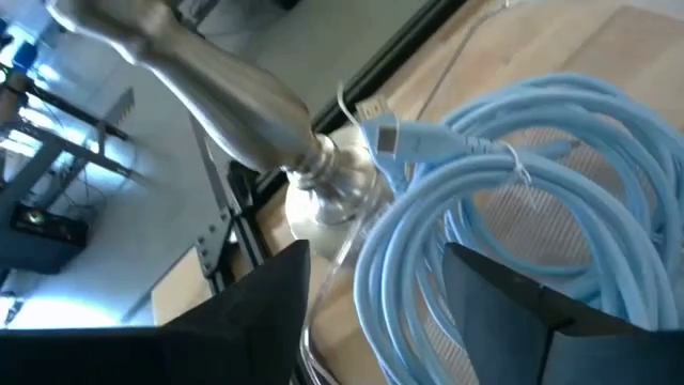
Estimate the gripper-frame move that brings the fingertips to the workstation seen at (473,46). Give it in cm. 11.4 right, then 7.8 up, then 26.9 forward
